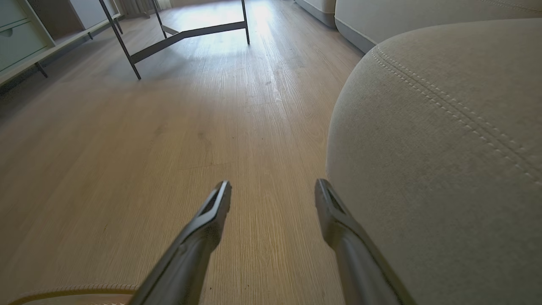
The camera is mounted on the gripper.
the spot at pixel (149, 136) distance from lens: 72.9 centimeters
camera range to the spot at pixel (405, 276): 18.1 centimeters
the spot at pixel (422, 11) range from camera: 59.9 centimeters
the spot at pixel (479, 244) camera depth: 11.7 centimeters
the spot at pixel (202, 41) camera depth: 145.5 centimeters
the spot at pixel (222, 143) depth value: 65.6 centimeters
point-to-point distance the spot at pixel (149, 136)–the spot at pixel (202, 41): 102.2 centimeters
